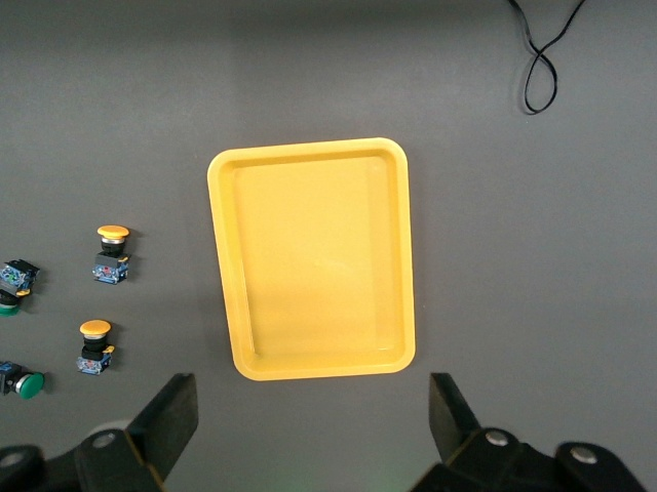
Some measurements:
Tell me how far into the scene the yellow tray at pixel (313, 257) sits, measured from the camera. Reply in plain English.
57.3 cm.

Is the spot at pixel (472, 91) or is the spot at pixel (525, 367) the farther one from the camera? Reply in plain English.
the spot at pixel (525, 367)

does the spot at pixel (248, 272) exceed 20 cm in distance from the camera
Yep

The spot at pixel (340, 416) is how far from the camera? Reply in plain English.
Its depth is about 62.9 cm.

